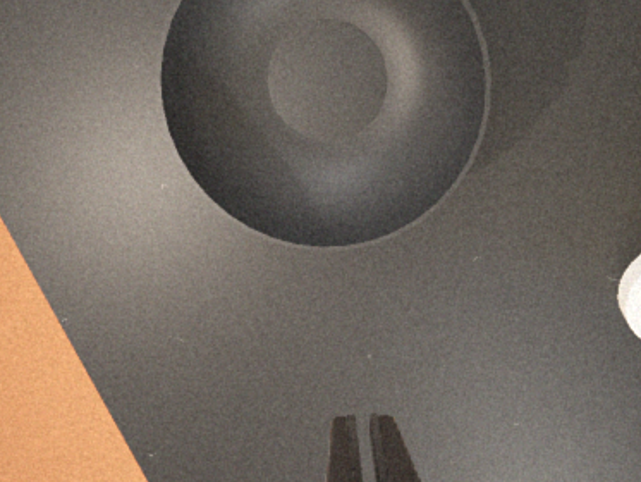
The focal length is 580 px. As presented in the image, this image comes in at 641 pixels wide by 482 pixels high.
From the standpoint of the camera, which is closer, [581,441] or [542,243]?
[542,243]

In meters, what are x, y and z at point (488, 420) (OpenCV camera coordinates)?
(0.149, 0.160, 0.512)

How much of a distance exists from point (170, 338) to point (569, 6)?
1.287ft

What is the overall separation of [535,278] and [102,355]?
1.247 feet

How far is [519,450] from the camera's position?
525 millimetres

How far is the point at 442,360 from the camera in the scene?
1.591ft

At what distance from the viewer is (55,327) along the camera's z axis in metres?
1.364

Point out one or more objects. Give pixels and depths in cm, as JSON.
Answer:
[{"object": "bowl", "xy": [323, 81], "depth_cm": 37.9}]

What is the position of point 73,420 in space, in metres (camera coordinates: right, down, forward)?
(-0.660, 0.479, 1.517)

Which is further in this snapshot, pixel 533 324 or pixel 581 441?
pixel 581 441

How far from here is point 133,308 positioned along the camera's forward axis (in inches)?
19.42

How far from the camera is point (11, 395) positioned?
4.902 ft

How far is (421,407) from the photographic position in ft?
1.682

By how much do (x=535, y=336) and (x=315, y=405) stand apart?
0.660 feet

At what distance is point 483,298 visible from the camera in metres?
0.451

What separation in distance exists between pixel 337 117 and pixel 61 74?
0.640ft

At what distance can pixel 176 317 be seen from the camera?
0.493 m
